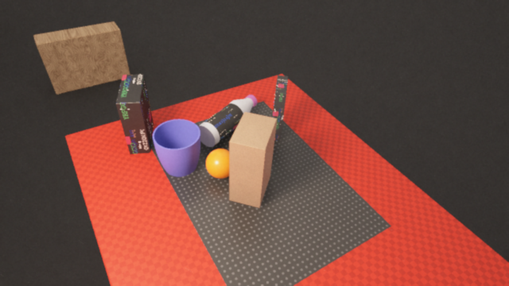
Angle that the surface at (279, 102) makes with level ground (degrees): 90
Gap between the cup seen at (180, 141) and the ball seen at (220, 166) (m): 0.017
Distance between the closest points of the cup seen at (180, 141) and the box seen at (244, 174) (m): 0.081
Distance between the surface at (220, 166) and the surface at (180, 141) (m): 0.122
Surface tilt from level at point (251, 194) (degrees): 90
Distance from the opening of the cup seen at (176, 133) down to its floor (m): 0.083
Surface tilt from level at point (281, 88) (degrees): 0
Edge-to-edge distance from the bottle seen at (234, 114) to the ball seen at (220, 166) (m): 0.039
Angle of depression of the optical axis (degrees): 42
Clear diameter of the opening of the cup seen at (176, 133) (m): 0.084
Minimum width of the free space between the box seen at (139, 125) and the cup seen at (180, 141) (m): 0.032
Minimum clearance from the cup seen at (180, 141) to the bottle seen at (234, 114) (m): 0.033
